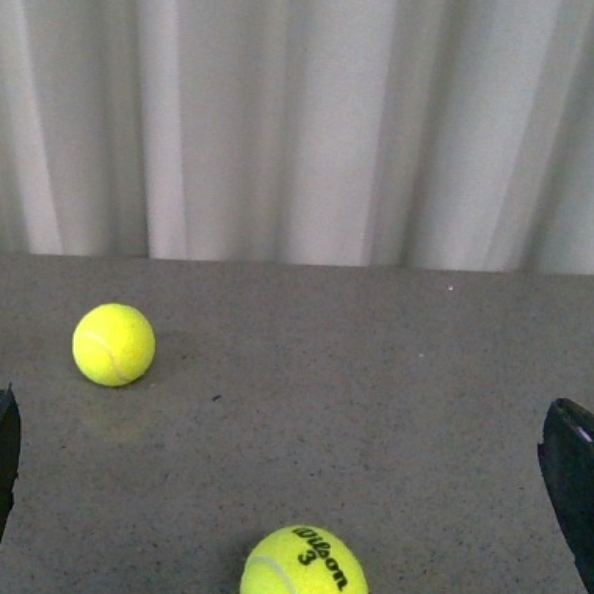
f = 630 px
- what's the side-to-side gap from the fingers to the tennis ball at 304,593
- 3.4 cm to the right
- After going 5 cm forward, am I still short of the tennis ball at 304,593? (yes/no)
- Yes
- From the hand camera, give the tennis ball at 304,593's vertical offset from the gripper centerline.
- 22.2 cm down
